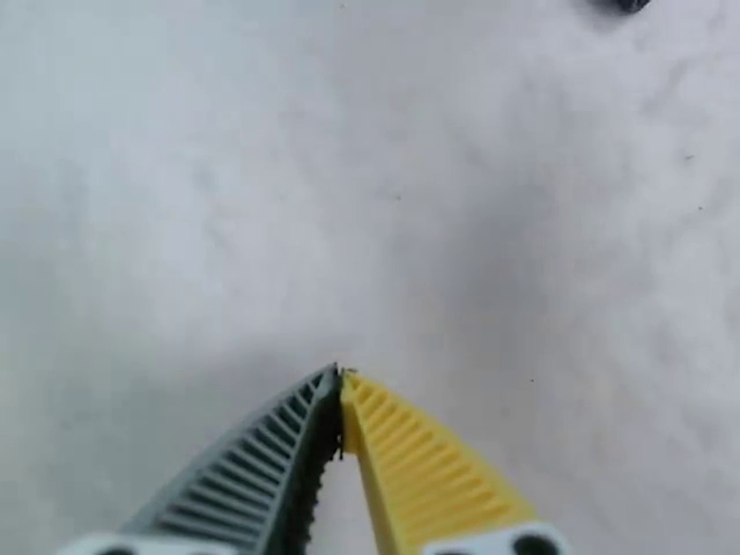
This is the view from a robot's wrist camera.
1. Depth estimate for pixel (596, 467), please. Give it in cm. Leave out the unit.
13.6
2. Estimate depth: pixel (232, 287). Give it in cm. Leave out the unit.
15.8
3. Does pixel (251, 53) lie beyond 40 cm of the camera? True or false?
False.
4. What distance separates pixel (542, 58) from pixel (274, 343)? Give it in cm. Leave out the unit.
12.4
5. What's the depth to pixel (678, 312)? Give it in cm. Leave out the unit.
14.5
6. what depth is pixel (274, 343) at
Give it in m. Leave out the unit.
0.152
